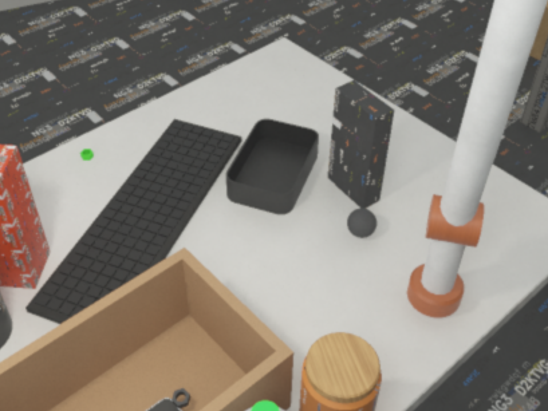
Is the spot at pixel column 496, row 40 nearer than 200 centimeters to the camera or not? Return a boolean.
True
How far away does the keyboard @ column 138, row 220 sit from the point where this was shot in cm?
About 105.1 centimeters from the camera.
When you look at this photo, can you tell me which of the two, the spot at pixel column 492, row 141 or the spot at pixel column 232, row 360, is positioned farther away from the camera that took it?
It would be the spot at pixel column 232, row 360.
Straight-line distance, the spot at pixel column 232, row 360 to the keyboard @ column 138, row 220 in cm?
Estimated: 27.6 centimeters.
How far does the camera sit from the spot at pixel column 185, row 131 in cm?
Close to 119.0 centimeters.
